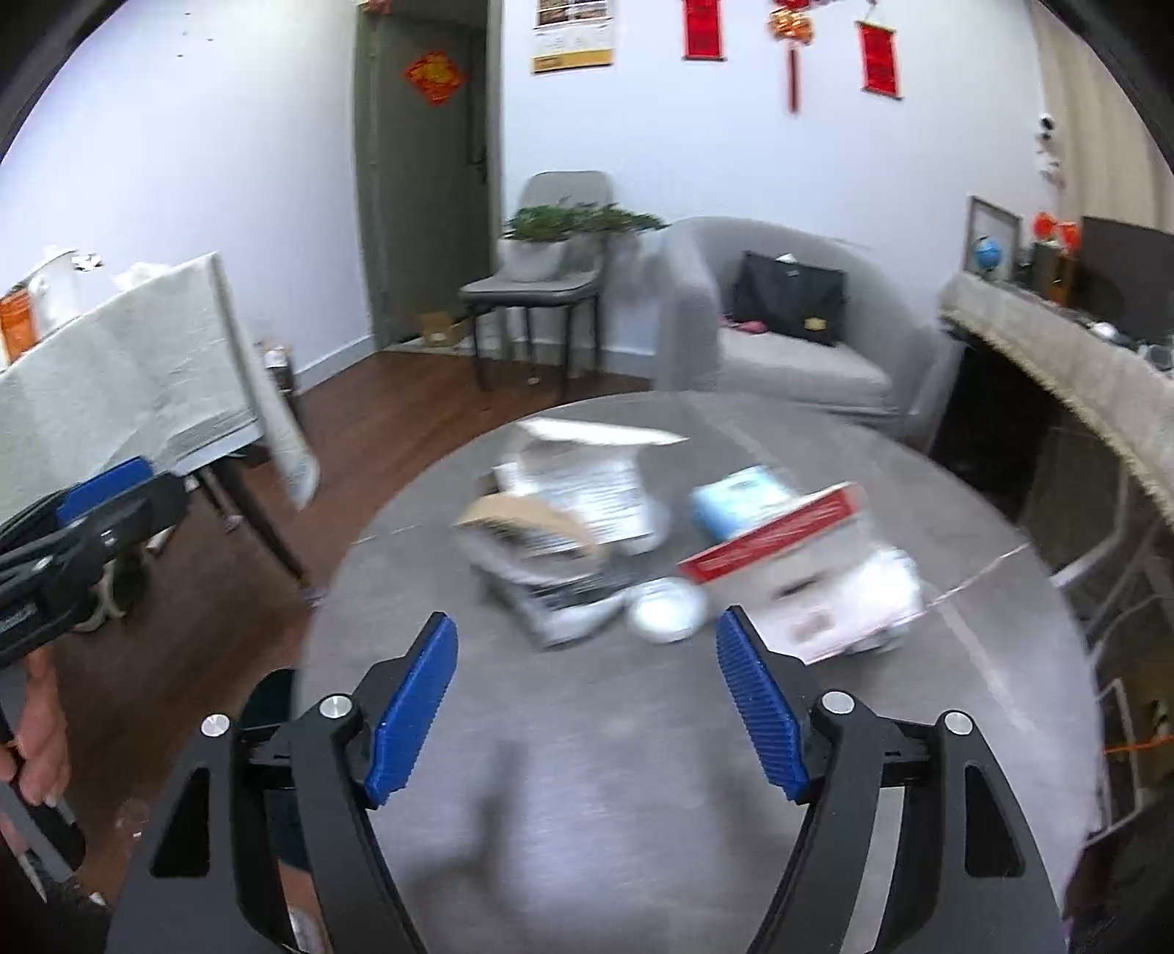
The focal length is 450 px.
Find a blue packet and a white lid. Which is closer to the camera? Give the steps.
Blue packet: at (742, 503), depth: about 23.9 cm
White lid: at (665, 606), depth: about 19.9 cm
Depths: 19.9 < 23.9
Closer: white lid
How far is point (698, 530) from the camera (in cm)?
25.4
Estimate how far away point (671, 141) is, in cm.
119.1
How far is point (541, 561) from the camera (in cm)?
19.7
